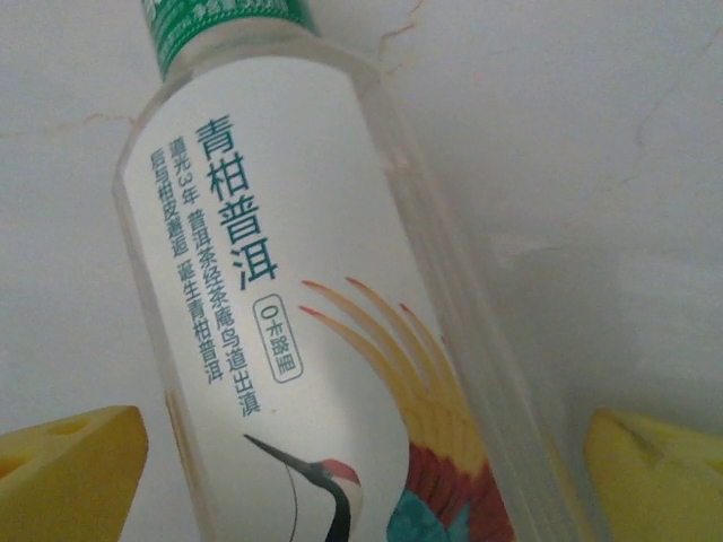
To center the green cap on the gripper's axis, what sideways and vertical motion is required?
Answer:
42 millimeters left, 78 millimeters up
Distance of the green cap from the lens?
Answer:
98 millimeters
